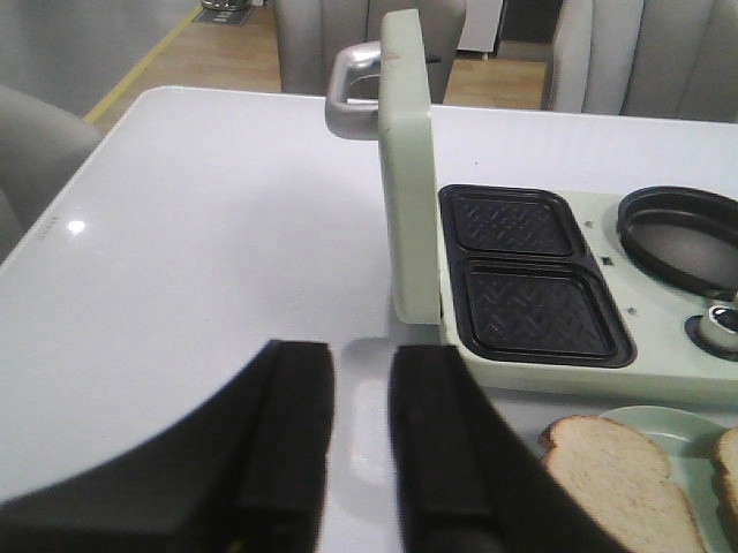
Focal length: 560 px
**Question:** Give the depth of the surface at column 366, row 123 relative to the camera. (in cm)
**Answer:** Approximately 36.7 cm.

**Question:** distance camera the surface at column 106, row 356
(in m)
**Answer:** 0.476 m, roughly.

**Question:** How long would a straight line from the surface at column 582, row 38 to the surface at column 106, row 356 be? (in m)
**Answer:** About 1.187 m, straight-line.

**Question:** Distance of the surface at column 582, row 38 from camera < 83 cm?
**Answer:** no

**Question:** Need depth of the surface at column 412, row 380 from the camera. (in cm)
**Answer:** Depth: 10.0 cm.

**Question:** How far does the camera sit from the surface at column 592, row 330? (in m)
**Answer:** Approximately 0.461 m.

